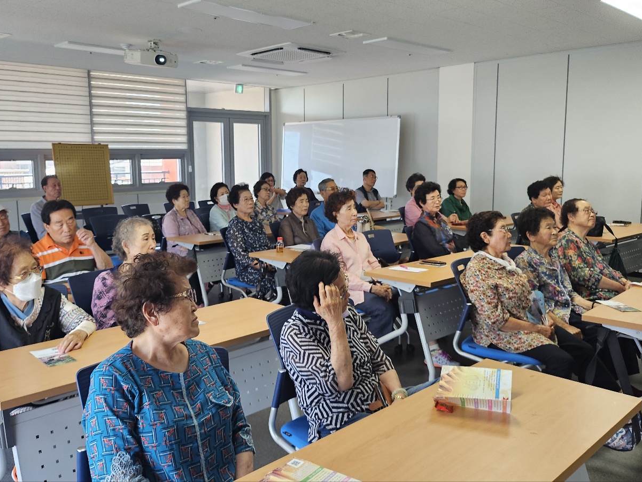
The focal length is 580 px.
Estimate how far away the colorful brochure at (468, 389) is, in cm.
196.2
